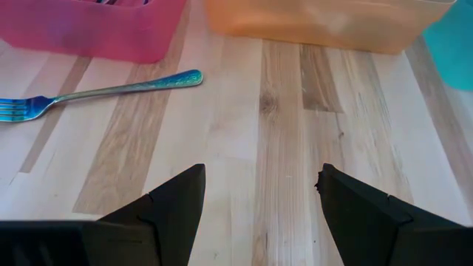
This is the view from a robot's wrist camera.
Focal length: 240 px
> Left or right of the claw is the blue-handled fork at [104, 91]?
left
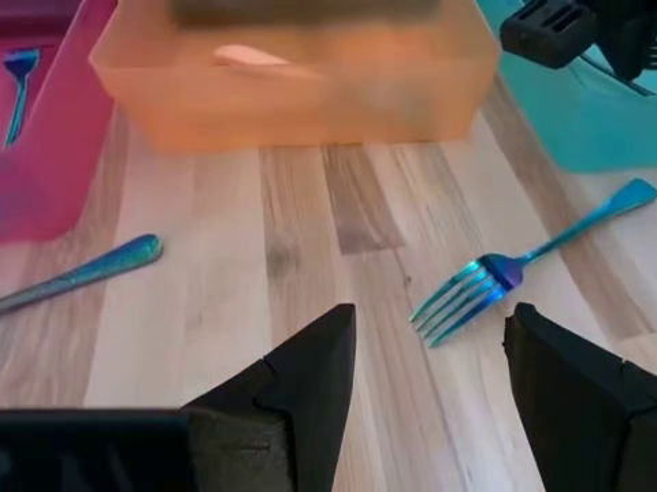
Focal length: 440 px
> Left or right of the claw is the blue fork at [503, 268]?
right
